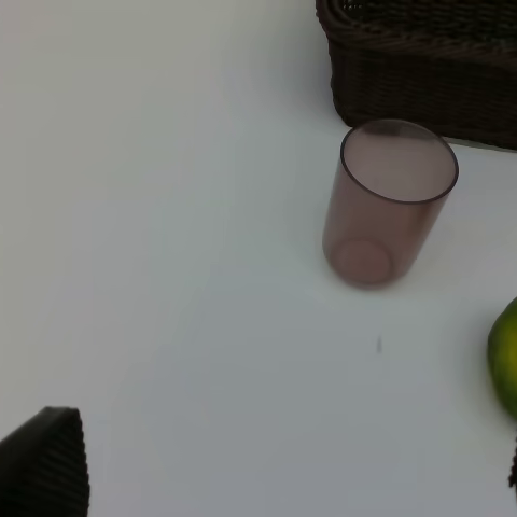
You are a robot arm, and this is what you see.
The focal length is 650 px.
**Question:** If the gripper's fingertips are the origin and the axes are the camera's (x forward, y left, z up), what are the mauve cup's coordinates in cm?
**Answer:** (28.1, -6.7, 8.6)

